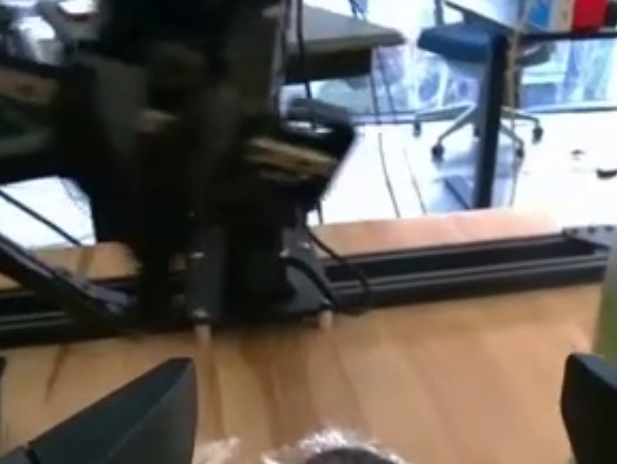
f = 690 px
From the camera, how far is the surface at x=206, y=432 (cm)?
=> 48.0 centimeters.
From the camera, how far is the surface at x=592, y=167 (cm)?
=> 322.0 centimeters.
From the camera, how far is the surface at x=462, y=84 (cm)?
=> 362.8 centimeters.
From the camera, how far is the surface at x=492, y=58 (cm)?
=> 243.9 centimeters.
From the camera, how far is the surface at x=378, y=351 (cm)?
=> 56.3 centimeters.
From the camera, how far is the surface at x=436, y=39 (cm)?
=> 324.1 centimeters.
